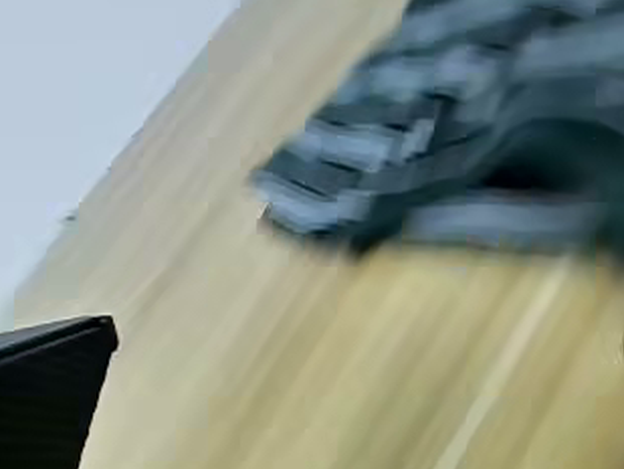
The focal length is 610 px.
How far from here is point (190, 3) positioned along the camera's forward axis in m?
0.737

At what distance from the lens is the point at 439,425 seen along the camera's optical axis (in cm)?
16.1

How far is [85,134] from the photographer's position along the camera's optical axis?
71.3cm

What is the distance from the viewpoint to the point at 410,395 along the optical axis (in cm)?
17.5

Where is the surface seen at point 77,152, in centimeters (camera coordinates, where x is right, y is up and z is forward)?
(-26.2, 9.0, 71.2)

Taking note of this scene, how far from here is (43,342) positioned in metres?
0.082

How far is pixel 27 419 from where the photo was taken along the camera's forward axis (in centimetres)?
7.6

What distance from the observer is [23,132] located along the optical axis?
0.683m

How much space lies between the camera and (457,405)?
0.161 meters

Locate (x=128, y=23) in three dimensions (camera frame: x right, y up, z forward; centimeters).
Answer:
(-20.3, 23.3, 71.1)

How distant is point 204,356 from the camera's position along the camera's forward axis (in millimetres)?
280

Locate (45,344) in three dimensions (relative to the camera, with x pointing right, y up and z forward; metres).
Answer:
(-0.035, -0.015, 0.082)
